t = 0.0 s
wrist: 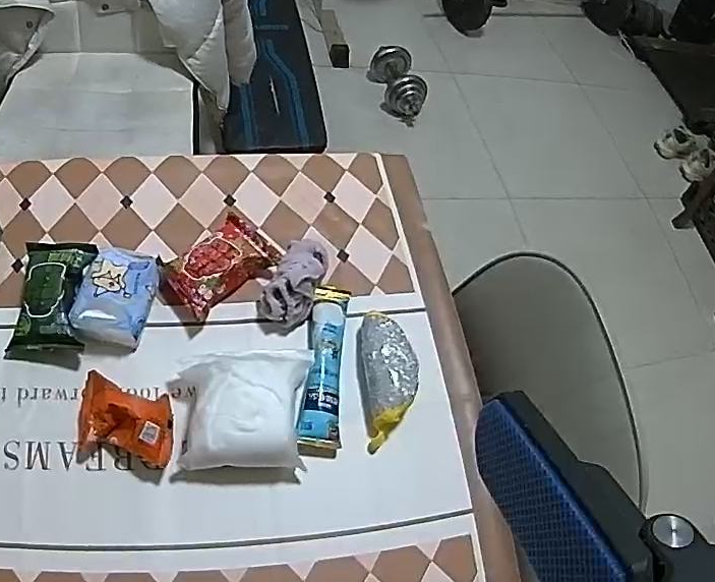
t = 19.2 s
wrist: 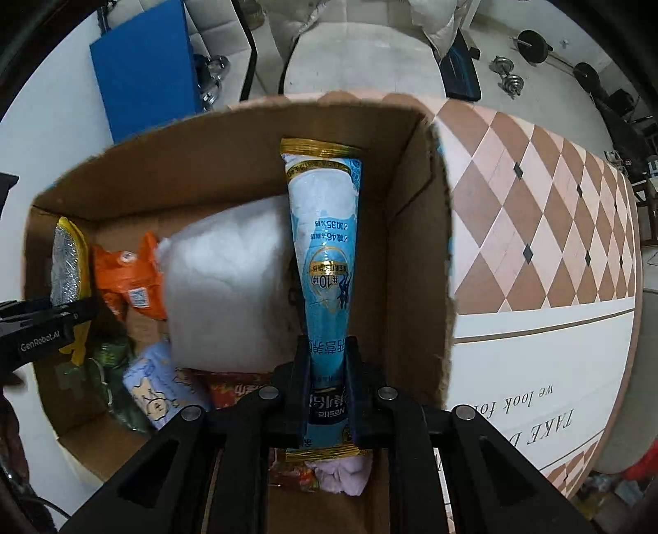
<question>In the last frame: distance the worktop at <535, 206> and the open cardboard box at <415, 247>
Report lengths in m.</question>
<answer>0.19</answer>
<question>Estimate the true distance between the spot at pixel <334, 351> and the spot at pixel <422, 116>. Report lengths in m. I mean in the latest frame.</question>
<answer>0.10</answer>
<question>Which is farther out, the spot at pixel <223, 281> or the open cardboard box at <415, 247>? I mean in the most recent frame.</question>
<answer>spot at pixel <223, 281></answer>
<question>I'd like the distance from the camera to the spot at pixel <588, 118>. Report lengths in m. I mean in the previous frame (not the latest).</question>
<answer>2.16</answer>
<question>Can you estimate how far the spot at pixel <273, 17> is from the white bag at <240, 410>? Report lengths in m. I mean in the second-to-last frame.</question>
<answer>1.58</answer>
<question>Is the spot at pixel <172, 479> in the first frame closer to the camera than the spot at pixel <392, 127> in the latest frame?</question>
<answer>No</answer>
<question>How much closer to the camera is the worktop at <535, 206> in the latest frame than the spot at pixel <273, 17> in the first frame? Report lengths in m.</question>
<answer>1.61</answer>
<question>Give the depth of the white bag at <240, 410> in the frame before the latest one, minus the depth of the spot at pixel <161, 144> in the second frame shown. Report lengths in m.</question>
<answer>0.42</answer>
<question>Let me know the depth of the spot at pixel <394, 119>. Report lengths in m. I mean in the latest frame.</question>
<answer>0.08</answer>
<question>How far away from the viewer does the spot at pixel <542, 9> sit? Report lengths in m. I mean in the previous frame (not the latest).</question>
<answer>2.57</answer>
